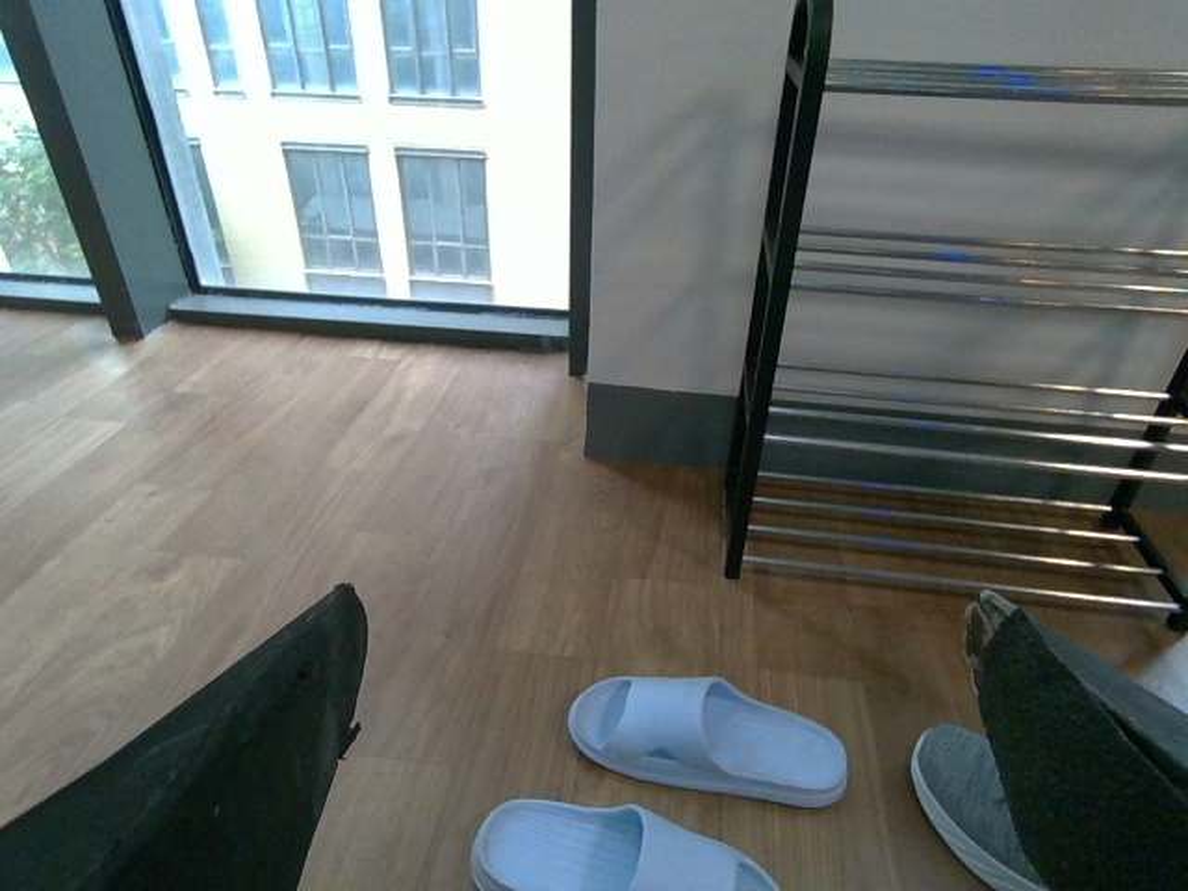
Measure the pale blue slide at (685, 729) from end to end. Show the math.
Physical size: about 22.3 cm
Opposite edges: (571, 711), (846, 756)
Size in the image = sqrt((846 - 571)^2 + (756 - 711)^2) = 279 px
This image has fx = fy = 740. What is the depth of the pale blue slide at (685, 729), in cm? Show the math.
Distance = focal length * physical size / size in the image = 740 * 22.3 / 279 = 59.1 cm
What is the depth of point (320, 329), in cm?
131.3
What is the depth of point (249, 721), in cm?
7.2
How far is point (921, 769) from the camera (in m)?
0.59
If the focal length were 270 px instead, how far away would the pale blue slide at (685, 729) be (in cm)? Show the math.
Distance = focal length * physical size / size in the image = 270 * 22.3 / 279 = 21.6 cm
